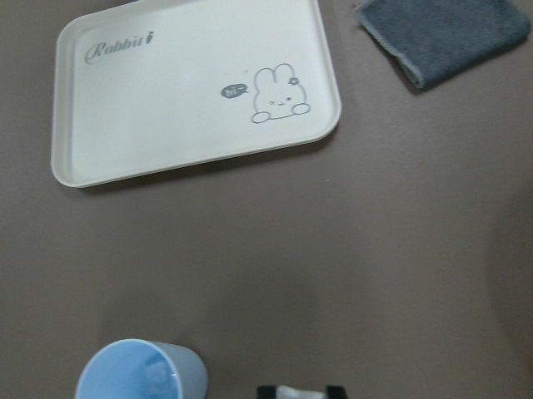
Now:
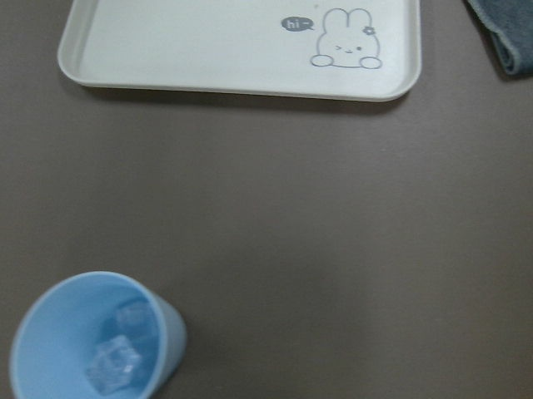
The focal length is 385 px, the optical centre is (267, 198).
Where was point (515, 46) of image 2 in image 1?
[416, 64]
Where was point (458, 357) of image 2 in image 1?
[421, 339]
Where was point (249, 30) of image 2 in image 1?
[197, 106]
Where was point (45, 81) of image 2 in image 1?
[47, 191]
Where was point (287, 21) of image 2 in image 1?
[225, 90]
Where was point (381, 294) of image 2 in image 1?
[349, 302]
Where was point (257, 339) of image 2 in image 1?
[259, 361]
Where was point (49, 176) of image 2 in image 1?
[69, 269]
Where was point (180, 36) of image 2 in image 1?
[144, 126]
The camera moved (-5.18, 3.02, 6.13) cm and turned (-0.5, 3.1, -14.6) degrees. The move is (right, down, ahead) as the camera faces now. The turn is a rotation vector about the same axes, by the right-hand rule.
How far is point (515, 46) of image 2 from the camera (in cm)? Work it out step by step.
Same point in image 1: (416, 64)
Lens distortion: small
Without the rotation = (416, 64) rotated by (0.5, -3.1, 14.6) degrees = (422, 102)
Parallax in x = 422 - 515 = -93 px
Pixels from centre = 422 - 267 = 155 px
Depth = (focal length × move right - pixels from centre × move ahead) / parallax = (385 × (-5.18) - 155 × 6.13) / (-93) = (-1994.3 - 950.15) / (-93) = -2944.45 / (-93) = 31.7 cm
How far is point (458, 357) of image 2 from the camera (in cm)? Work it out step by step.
Same point in image 1: (421, 339)
Lens distortion: small
Without the rotation = (421, 339) rotated by (0.5, -3.1, 14.6) degrees = (358, 364)
Parallax in x = 358 - 458 = -100 px
Pixels from centre = 358 - 267 = 91 px
Depth = (focal length × move right - pixels from centre × move ahead) / parallax = (385 × (-5.18) - 91 × 6.13) / (-100) = (-1994.3 - 557.83) / (-100) = -2552.13 / (-100) = 25.5 cm
